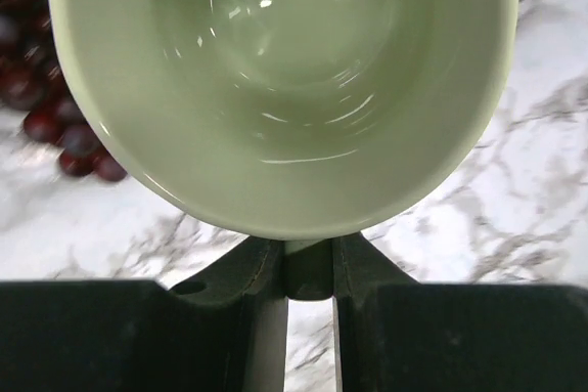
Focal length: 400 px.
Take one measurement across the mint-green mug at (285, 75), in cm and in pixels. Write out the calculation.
Real size ≈ 8.7 cm
Edge pixels: (65, 75), (505, 75)
Apparent size = 505 - 65 = 440 px
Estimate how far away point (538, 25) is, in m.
0.372
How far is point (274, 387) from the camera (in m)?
0.090
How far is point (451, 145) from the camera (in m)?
0.089
